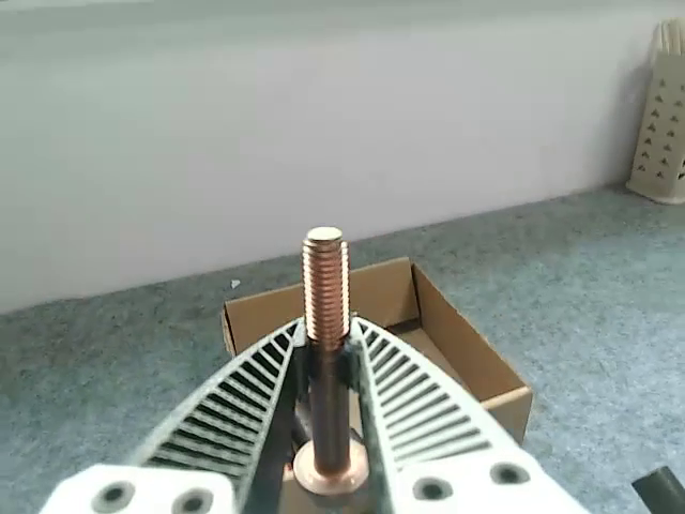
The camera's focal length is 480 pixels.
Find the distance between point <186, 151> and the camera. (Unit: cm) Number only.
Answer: 42.9
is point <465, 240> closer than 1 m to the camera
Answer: Yes.
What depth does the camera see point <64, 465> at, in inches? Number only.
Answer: 11.9
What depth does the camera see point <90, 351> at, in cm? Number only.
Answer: 39.4
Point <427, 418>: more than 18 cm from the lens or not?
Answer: No.
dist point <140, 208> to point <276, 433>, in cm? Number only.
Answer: 39.2
